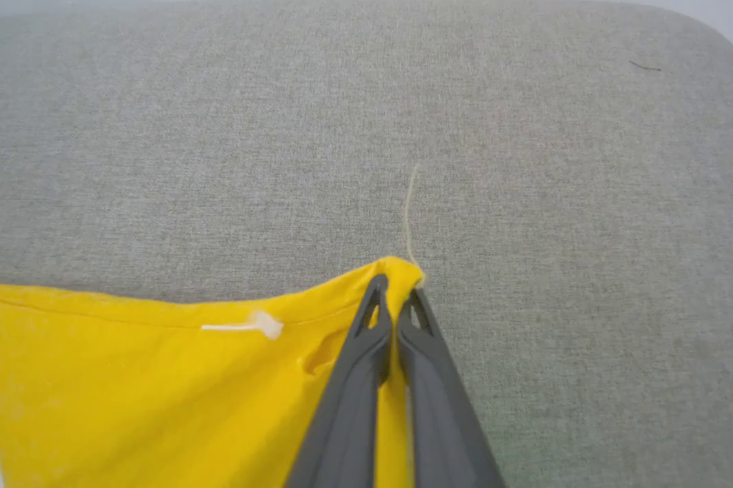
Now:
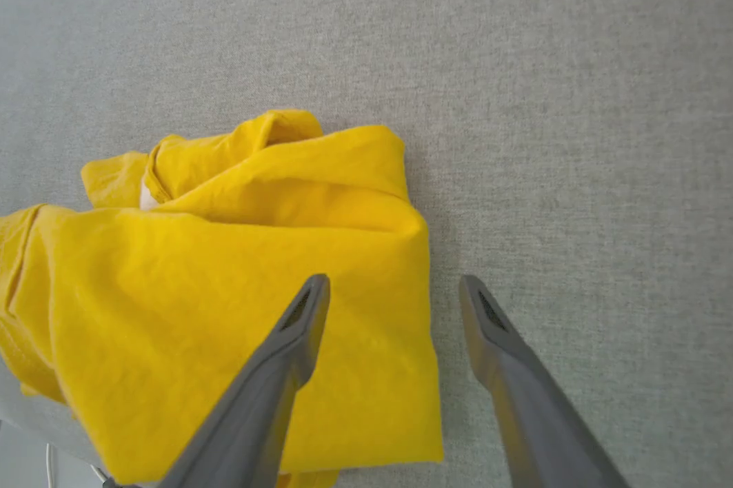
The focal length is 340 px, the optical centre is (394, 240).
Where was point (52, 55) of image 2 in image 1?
out of view
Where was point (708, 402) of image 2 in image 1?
out of view
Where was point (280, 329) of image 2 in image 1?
moved
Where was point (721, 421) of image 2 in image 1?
out of view
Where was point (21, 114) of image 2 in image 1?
out of view
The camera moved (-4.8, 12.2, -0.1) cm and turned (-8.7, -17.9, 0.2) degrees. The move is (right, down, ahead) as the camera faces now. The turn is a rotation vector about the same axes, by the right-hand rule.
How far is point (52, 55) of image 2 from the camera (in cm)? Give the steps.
Match in image 1: out of view, so can't triangulate
Depth by eye ~ 27.0 cm
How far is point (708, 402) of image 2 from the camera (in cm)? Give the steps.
Match in image 1: out of view, so can't triangulate
Depth by eye ~ 11.0 cm
